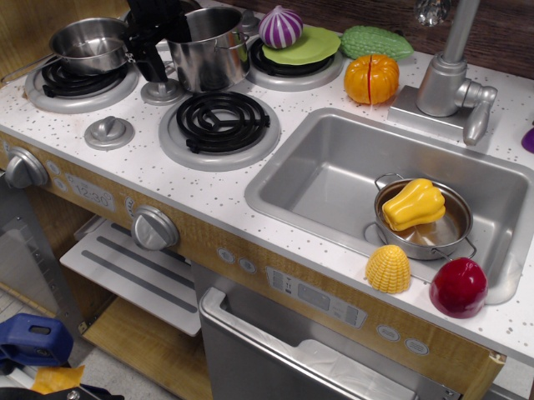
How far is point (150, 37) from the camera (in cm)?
54.7
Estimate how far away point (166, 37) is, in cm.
59.2
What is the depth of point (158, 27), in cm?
56.1
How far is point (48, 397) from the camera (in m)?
0.258
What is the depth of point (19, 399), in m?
0.257
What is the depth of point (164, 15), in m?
0.520
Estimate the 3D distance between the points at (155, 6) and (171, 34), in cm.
7.3
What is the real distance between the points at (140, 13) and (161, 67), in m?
0.057
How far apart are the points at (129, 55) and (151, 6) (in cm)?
5.5
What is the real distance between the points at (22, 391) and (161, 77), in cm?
37.8
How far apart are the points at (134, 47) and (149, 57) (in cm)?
1.8
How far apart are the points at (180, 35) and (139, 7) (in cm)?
6.5
